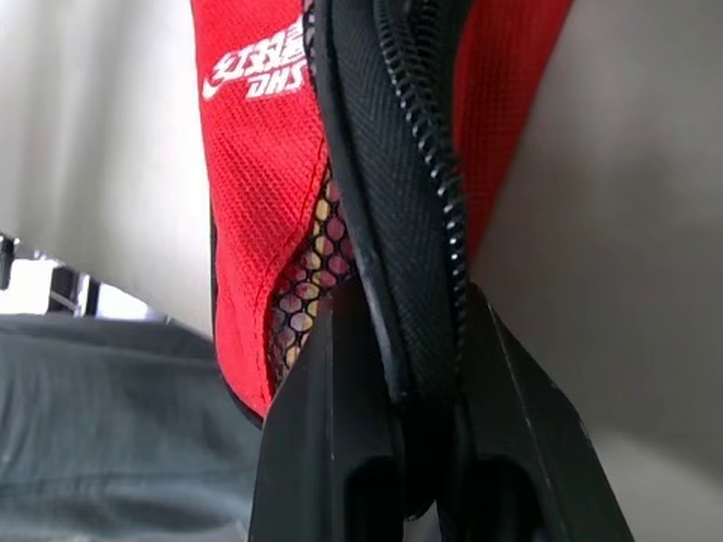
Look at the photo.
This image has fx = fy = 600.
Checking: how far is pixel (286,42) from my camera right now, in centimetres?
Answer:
Roughly 11.8 cm.
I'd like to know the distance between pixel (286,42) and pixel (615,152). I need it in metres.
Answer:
I'd say 0.066 m.
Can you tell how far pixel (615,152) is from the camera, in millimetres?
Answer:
95 mm from the camera.
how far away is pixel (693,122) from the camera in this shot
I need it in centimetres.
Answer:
I'd say 8.8 cm.
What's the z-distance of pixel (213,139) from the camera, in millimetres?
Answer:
Roughly 133 mm from the viewpoint.
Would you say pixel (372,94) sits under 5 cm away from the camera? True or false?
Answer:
false
